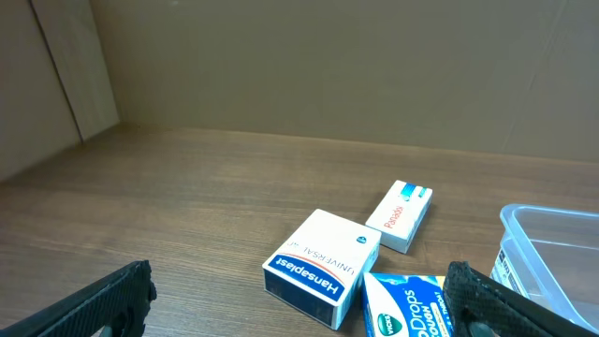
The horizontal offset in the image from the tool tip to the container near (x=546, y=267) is 15.9 centimeters right.
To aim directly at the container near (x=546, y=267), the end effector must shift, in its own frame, down.
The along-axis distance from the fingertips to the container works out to 7.6 centimeters.
